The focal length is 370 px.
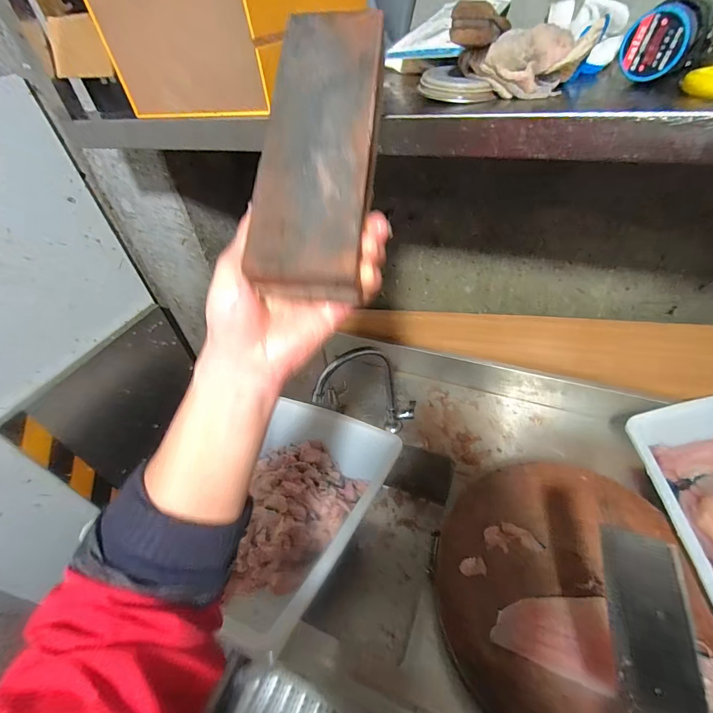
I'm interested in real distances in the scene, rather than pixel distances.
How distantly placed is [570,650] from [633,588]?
0.875 feet

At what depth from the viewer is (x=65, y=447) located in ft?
2.634

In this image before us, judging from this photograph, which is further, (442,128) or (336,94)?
(442,128)

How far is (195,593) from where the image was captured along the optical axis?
274 millimetres

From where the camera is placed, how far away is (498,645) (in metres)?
0.531

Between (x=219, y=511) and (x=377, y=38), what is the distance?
360 mm

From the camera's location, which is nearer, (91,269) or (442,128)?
(442,128)

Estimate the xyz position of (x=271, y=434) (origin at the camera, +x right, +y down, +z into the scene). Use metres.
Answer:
(-0.228, 0.210, 0.996)

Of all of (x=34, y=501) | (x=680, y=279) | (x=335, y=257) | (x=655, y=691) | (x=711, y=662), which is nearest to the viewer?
(x=335, y=257)

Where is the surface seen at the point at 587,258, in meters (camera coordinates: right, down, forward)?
(0.437, -0.184, 0.692)

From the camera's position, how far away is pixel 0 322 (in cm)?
68.8

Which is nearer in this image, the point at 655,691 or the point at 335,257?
the point at 335,257

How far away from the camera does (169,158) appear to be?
69.0cm

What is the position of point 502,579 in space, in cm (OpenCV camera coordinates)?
(23.4, 35.6, 58.0)

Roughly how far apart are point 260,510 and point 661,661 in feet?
2.036

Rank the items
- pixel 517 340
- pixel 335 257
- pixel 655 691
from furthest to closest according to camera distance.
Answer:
pixel 517 340 → pixel 655 691 → pixel 335 257

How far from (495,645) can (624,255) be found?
2.248 feet

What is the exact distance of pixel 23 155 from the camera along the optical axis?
673 mm

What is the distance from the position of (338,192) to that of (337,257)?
46 millimetres

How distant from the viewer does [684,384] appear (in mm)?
768

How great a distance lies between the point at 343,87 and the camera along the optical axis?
260mm

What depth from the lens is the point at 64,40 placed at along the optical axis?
0.487 metres

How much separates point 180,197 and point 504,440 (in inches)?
34.60
